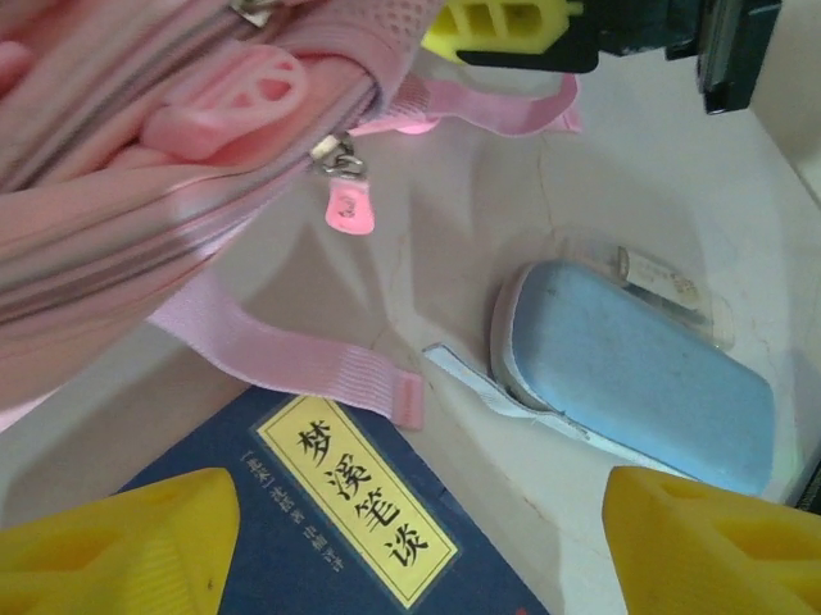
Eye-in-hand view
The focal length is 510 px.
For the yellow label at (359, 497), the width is 0.03 m.
